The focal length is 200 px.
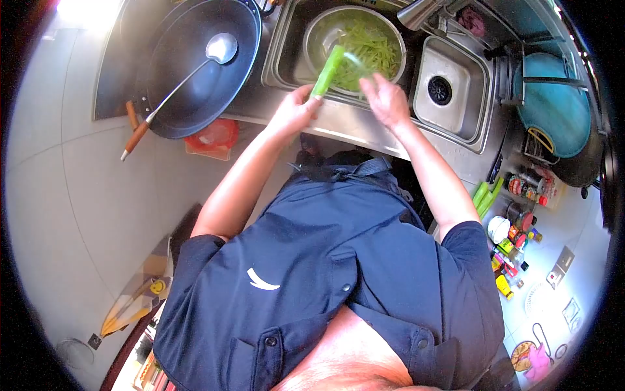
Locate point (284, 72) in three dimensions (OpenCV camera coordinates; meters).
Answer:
(-0.106, -0.447, 0.715)

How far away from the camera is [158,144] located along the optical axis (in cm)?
56.9

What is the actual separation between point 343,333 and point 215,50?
24.73 inches

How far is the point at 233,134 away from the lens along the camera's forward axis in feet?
2.156

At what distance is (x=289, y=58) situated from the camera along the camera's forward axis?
0.654m

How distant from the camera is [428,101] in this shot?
58.9 centimetres

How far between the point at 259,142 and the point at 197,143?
0.513 m

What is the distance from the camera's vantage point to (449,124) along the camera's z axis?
1.918 feet

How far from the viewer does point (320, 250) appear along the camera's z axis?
22.6 cm

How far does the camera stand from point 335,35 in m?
0.588

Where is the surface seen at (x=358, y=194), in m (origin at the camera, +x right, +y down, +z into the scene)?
(0.071, 0.016, 0.290)

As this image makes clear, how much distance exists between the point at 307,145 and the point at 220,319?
46.52 inches

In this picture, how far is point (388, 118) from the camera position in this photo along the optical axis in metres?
0.357

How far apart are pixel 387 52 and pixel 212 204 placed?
0.717 meters

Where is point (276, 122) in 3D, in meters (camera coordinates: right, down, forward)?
(-0.061, -0.108, 0.341)

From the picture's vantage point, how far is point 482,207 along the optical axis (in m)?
0.513
